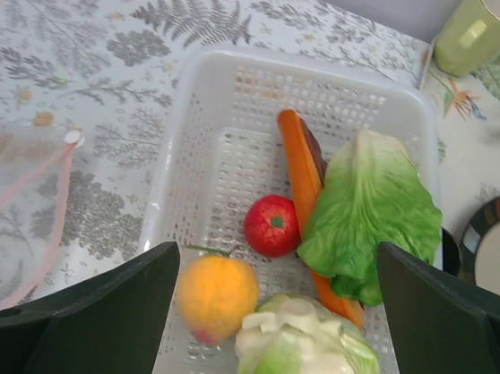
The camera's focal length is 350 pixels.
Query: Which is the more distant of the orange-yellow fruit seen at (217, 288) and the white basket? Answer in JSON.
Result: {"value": "white basket"}
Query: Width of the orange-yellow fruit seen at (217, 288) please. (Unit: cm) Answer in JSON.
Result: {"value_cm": 7.4}
